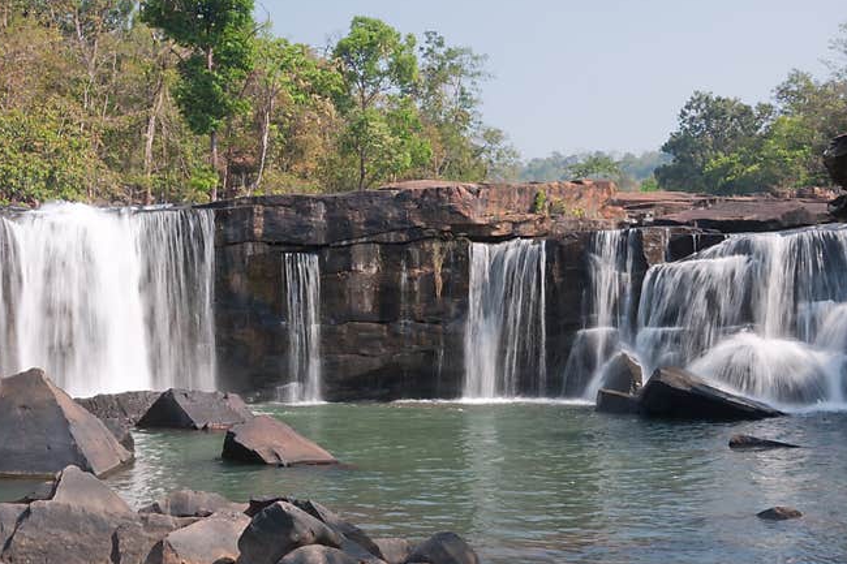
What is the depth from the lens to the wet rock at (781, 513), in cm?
858.6
